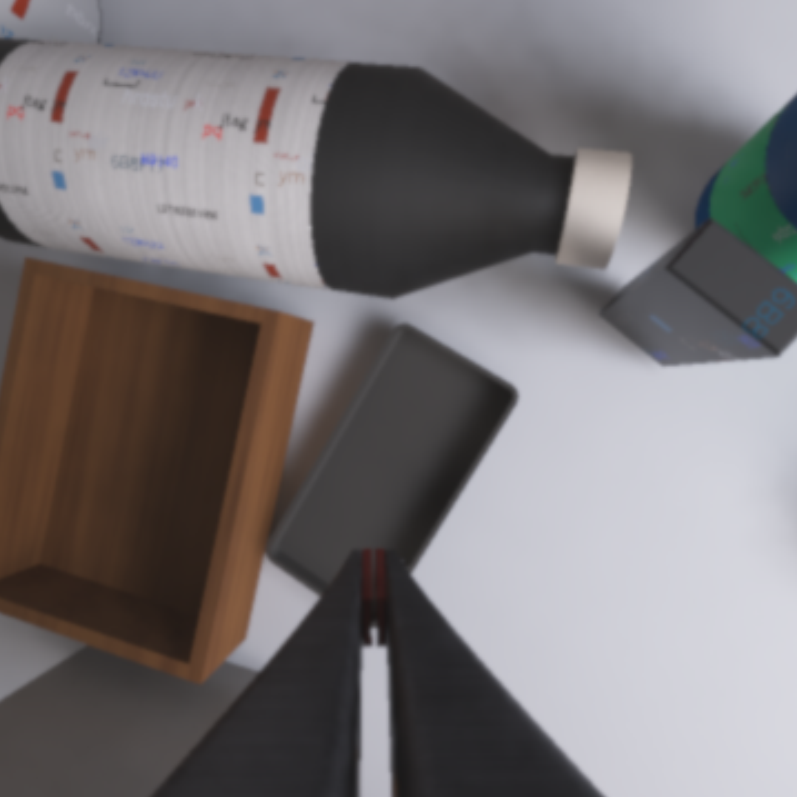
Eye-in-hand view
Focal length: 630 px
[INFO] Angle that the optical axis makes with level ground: 80°
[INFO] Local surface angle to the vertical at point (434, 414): 90°
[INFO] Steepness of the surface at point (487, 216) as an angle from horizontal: 38°
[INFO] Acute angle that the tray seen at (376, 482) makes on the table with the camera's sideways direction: 59°
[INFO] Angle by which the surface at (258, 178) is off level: 18°
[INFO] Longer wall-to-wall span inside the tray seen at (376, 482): 9 cm
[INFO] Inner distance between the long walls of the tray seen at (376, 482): 4 cm
